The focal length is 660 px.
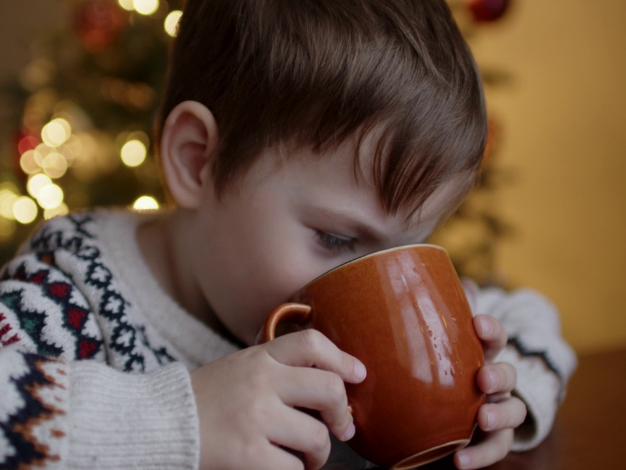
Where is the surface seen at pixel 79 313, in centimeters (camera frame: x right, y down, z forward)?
(-27, 9, 76)

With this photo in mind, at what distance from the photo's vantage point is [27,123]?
250cm

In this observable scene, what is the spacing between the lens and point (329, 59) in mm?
754

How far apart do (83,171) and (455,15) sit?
1.47 meters

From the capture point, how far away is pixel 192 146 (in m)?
0.88

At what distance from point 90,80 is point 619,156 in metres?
2.04

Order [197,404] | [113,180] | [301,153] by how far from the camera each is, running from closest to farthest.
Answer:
[197,404], [301,153], [113,180]

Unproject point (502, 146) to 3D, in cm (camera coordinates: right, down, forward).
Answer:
(82, -38, 289)

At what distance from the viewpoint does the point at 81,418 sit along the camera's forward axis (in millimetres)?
506

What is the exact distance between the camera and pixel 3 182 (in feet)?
8.91

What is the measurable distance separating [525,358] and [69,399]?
23.4 inches

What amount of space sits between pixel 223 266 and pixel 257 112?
19 cm

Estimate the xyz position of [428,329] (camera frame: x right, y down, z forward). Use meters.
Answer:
(0.10, 0.08, 0.59)

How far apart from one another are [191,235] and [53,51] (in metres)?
1.91

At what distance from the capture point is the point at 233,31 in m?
0.84

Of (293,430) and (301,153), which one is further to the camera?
(301,153)

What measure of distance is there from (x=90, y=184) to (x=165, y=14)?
0.66m

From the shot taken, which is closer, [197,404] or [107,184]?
[197,404]

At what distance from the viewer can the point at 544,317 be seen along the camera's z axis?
1.03 meters

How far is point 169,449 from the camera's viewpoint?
0.52 metres

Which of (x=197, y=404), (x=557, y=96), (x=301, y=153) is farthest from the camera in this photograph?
(x=557, y=96)

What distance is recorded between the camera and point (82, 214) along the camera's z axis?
0.95 meters

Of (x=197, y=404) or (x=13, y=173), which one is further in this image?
(x=13, y=173)
